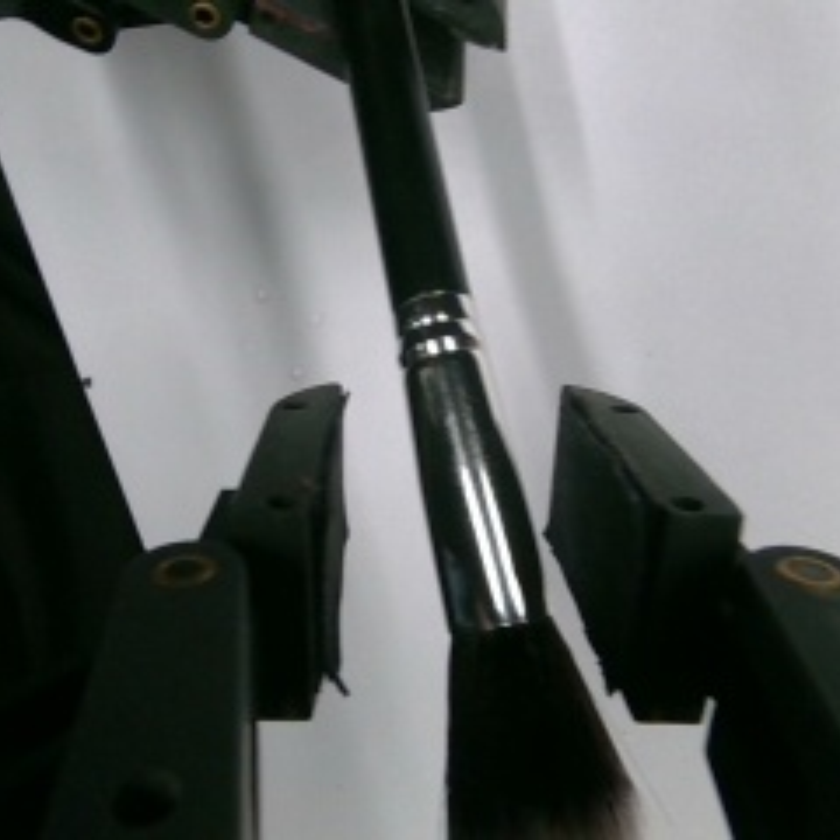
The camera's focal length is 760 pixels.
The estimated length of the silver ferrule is 3.9 cm.
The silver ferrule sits 8.5 cm from the camera.
